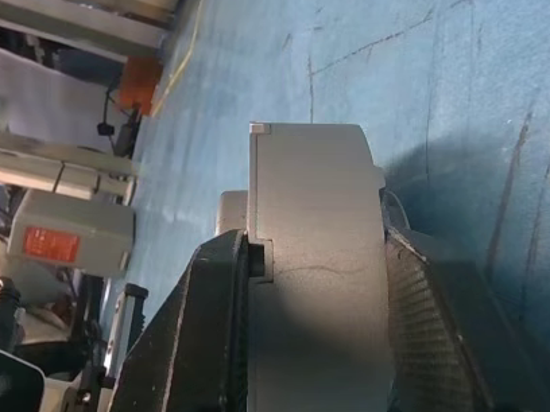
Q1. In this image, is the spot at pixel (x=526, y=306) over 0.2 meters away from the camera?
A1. No.

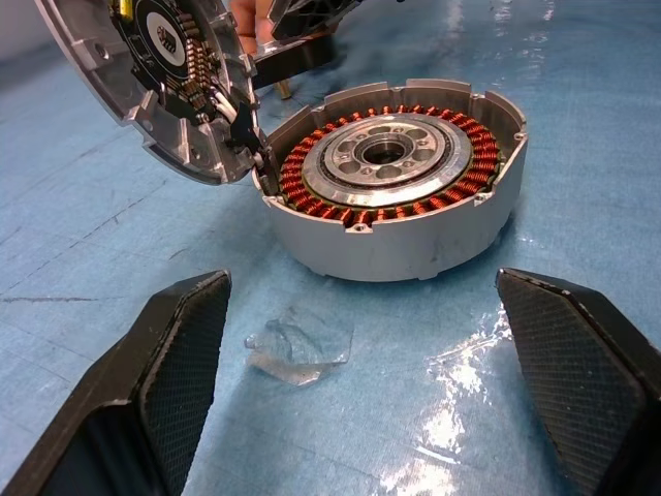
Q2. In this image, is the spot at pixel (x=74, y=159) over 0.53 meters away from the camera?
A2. No.

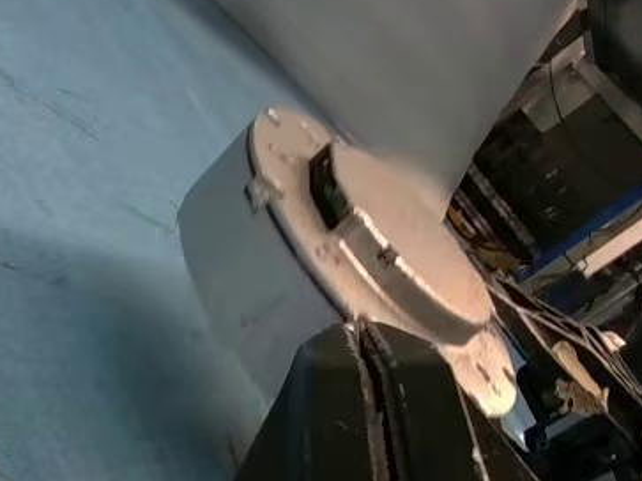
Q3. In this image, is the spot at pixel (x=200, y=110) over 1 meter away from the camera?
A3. No.

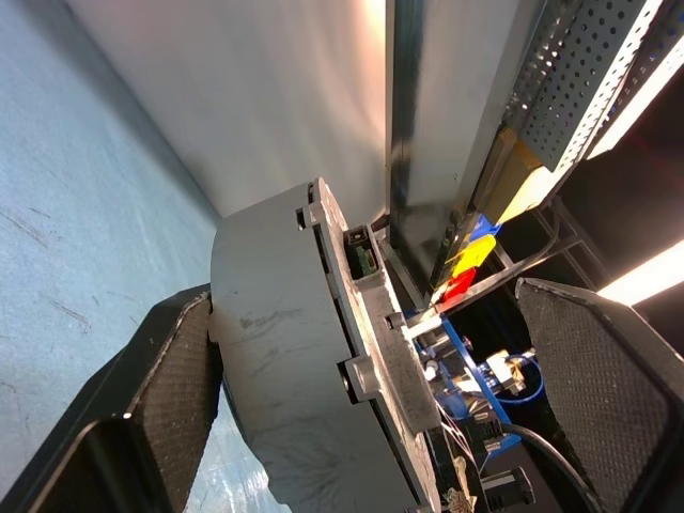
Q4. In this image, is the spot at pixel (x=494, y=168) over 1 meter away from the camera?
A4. No.

